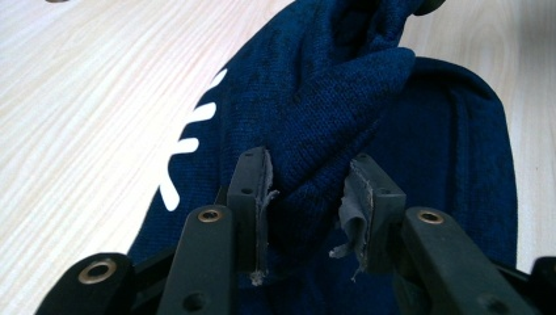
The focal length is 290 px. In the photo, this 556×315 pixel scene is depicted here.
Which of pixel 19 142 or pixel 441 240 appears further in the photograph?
pixel 19 142

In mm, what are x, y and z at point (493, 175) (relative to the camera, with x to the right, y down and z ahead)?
(127, 10, 166)

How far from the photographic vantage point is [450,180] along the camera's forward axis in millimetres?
177

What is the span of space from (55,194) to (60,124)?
0.067 m

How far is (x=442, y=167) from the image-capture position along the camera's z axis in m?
0.185

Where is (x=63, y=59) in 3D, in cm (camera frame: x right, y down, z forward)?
(-20.8, -9.5, 27.3)

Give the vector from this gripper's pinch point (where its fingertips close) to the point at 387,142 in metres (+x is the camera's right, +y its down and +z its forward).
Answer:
(0.067, -0.018, 0.085)

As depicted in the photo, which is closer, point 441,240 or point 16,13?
point 441,240

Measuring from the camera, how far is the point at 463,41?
0.252 m

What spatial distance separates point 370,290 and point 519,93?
0.638 ft

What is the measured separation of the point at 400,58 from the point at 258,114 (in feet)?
0.193

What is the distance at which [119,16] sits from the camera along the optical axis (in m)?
0.305

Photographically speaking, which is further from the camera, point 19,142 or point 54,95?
point 54,95

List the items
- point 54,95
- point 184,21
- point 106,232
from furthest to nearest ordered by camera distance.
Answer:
point 184,21 → point 54,95 → point 106,232

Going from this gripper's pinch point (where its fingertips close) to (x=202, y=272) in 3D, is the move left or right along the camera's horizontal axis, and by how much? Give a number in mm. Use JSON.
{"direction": "left", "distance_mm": 24}

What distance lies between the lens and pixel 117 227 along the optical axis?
0.592 feet

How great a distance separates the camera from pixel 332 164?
0.313ft

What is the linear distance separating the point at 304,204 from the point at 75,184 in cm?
18.5

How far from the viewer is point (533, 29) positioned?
0.836 feet

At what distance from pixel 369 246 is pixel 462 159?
0.455 ft

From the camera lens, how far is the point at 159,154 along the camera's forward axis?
0.208 metres

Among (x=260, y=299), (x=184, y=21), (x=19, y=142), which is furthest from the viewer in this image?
(x=184, y=21)

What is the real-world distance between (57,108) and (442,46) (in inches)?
13.30

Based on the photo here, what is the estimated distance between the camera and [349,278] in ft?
0.494

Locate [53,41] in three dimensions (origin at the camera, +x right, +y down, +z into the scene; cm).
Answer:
(-23.1, -11.9, 28.9)

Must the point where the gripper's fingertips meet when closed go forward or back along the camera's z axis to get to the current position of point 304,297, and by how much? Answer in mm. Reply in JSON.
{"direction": "forward", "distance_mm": 23}

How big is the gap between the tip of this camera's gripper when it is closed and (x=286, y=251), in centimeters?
3.0
